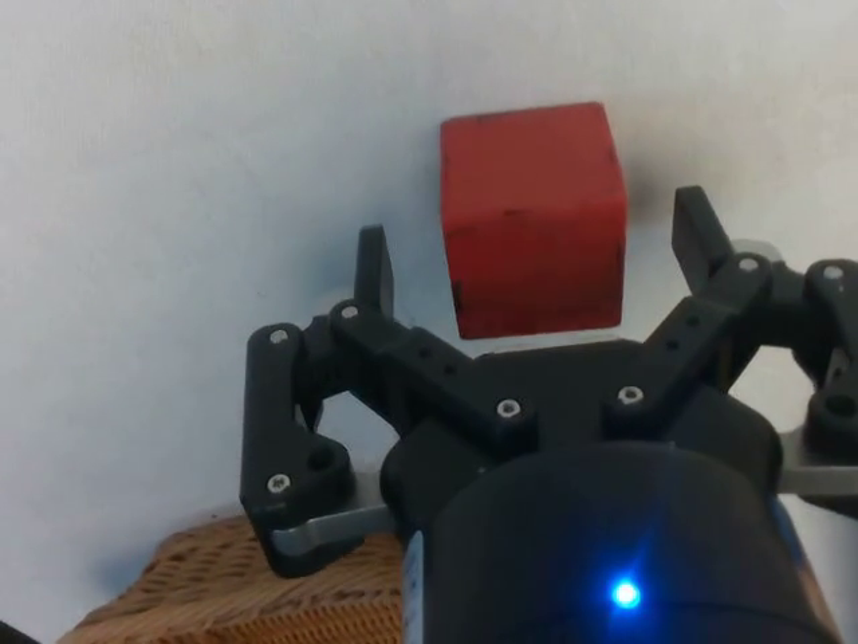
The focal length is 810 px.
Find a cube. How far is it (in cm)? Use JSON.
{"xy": [534, 235], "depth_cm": 20.8}
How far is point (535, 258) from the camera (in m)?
0.21
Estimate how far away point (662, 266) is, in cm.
29.2
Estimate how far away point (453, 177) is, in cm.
22.0
